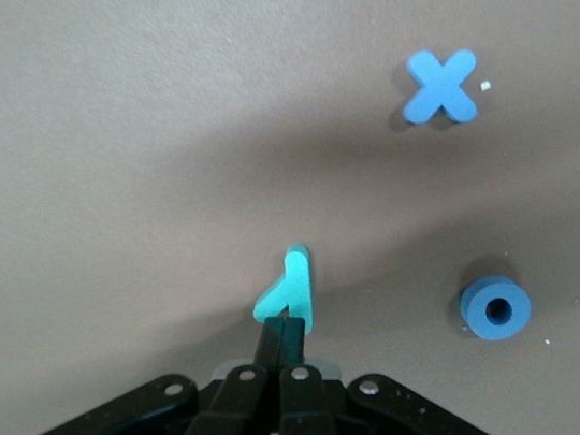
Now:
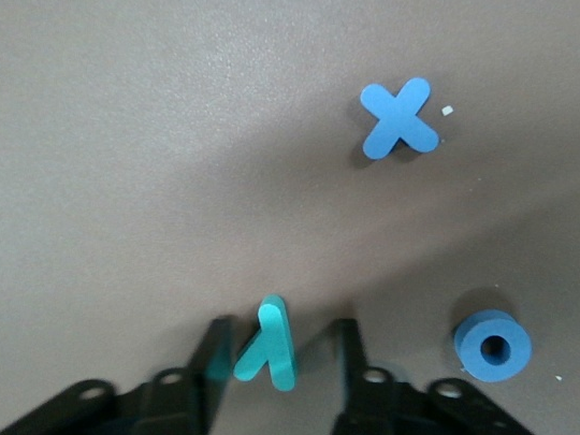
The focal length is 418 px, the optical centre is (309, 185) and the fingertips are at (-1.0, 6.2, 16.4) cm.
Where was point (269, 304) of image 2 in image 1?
[295, 252]
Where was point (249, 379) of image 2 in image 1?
[268, 322]
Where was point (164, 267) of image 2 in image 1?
[180, 222]
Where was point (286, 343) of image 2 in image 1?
[308, 289]
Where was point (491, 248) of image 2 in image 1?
[506, 218]
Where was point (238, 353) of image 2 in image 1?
[260, 297]
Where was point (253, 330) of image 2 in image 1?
[277, 276]
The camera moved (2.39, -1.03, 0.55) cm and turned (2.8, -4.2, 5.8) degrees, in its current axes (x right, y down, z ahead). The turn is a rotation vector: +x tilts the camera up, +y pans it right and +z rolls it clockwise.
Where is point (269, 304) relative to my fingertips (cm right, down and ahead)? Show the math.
Same point in image 1: (295, 252)
Lens distortion: small
With the camera's turn undone = (295, 252) rotated by (-2.8, 4.2, -5.8) degrees = (334, 273)
Parallax in x = 334 − 269 = 65 px
Pixels from centre = 334 − 309 = 25 px
Depth = (focal length × move right − pixels from centre × move ahead) ÷ parallax = (418 × 2.39 − 25 × 0.55) ÷ 65 = (999.02 − 13.75) ÷ 65 = 985.27 ÷ 65 = 15.2 cm
Right of the camera = (x − centre x) × depth ÷ focal length = (269 − 309) × 15.2 ÷ 418 = -1.5 cm
Down from the camera = (y − centre y) × depth ÷ focal length = (304 − 185) × 15.2 ÷ 418 = 4.3 cm
Offset = (right, down, depth) − fingertips = (-1.5, 4.3, 15.2) − (-1.0, 6.2, 16.4) = (-0.5, -1.9, -1.2) cm
Is that point where the fingertips would close? no
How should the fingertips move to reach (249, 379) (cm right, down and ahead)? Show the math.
Same point in image 1: (268, 322)
Lens distortion: small
With the camera's turn undone = (268, 322) rotated by (-2.8, 4.2, -5.8) degrees = (314, 346)
Parallax in x = 314 − 249 = 65 px
Pixels from centre = 314 − 309 = 5 px
Depth = (focal length × move right − pixels from centre × move ahead) ÷ parallax = (418 × 2.39 − 5 × 0.55) ÷ 65 = (999.02 − 2.75) ÷ 65 = 996.27 ÷ 65 = 15.3 cm
Right of the camera = (x − centre x) × depth ÷ focal length = (249 − 309) × 15.3 ÷ 418 = -2.2 cm
Down from the camera = (y − centre y) × depth ÷ focal length = (379 − 185) × 15.3 ÷ 418 = 7.1 cm
Offset = (right, down, depth) − fingertips = (-2.2, 7.1, 15.3) − (-1.0, 6.2, 16.4) = (-1.2, 0.9, -1.1) cm
Is that point where the fingertips would close? yes
